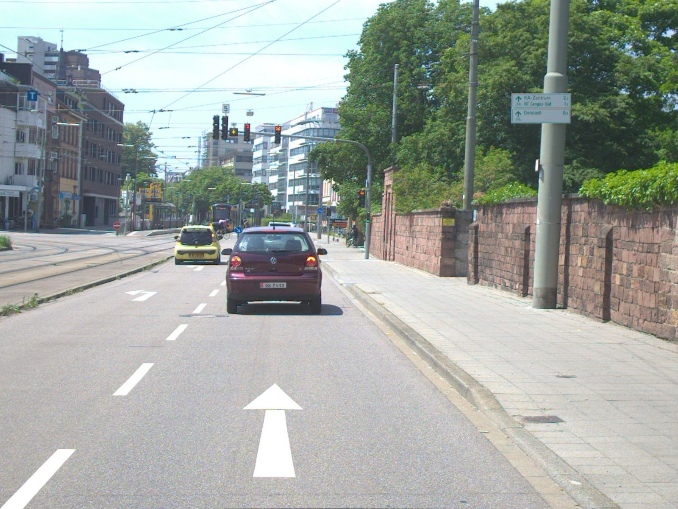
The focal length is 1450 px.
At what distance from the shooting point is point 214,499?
807 centimetres

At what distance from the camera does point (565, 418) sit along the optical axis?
11.4m

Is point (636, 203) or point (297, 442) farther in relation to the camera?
point (636, 203)

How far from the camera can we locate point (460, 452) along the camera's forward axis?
32.0ft

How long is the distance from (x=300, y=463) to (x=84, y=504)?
1.73m

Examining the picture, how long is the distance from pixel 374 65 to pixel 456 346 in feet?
201

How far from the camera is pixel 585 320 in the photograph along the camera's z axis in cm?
2159

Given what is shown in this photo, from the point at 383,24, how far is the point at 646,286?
193ft

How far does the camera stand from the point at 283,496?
26.7 ft

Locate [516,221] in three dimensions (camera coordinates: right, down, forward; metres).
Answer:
(3.97, -0.73, 32.45)

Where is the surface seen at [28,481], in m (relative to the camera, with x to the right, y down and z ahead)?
(-1.83, 1.33, 8.56)

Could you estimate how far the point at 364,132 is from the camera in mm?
75025

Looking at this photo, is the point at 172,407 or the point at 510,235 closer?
the point at 172,407

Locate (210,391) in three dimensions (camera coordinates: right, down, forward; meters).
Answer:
(-1.15, 1.21, 12.93)

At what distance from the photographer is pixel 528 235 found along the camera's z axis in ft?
101

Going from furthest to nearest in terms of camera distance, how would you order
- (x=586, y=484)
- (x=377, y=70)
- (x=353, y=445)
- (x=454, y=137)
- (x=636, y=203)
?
(x=377, y=70) → (x=454, y=137) → (x=636, y=203) → (x=353, y=445) → (x=586, y=484)

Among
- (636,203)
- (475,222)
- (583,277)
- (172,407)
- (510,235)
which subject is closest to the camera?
(172,407)

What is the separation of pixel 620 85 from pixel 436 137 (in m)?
8.59

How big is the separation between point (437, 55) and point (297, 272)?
2094 inches

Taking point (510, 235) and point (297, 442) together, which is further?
point (510, 235)

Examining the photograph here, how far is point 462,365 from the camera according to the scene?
1464 centimetres

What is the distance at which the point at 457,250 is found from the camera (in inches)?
1640

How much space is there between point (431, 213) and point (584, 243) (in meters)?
23.9
